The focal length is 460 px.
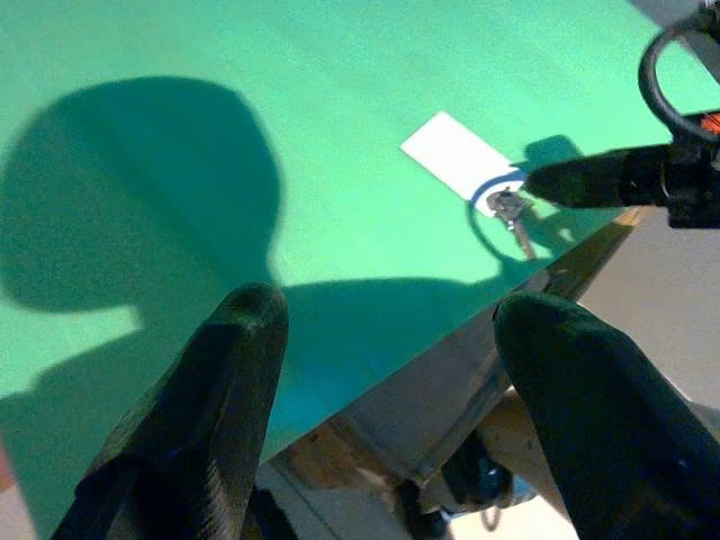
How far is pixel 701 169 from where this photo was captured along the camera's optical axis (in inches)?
7.89

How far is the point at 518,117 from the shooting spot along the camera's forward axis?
34.5cm

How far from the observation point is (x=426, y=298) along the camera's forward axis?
0.270 metres

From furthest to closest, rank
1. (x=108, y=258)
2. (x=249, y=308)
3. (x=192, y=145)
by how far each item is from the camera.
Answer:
1. (x=192, y=145)
2. (x=108, y=258)
3. (x=249, y=308)

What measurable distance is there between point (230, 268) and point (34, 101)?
0.163m

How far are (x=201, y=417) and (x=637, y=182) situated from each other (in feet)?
0.774

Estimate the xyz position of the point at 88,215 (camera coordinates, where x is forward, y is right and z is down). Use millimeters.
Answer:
(245, -151, -32)

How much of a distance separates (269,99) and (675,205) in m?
0.245

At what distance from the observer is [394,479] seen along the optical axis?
229 millimetres

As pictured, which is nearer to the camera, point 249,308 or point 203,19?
point 249,308

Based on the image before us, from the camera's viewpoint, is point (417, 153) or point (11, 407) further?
point (417, 153)

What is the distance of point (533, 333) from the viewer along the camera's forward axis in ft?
0.293

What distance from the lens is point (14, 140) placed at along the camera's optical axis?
0.258 meters

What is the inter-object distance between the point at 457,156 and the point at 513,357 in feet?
0.792

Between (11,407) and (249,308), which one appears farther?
(11,407)

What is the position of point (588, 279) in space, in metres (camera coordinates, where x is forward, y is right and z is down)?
(0.299, 0.148, 0.004)

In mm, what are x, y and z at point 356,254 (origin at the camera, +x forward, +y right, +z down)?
(271, -5, -11)

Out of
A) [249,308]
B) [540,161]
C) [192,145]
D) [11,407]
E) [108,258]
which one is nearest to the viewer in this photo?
[249,308]

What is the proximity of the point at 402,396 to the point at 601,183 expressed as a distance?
0.158 metres

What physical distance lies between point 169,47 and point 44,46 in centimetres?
7.6

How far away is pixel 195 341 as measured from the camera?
7.6 centimetres

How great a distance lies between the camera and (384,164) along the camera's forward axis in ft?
0.987

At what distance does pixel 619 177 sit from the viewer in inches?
9.16
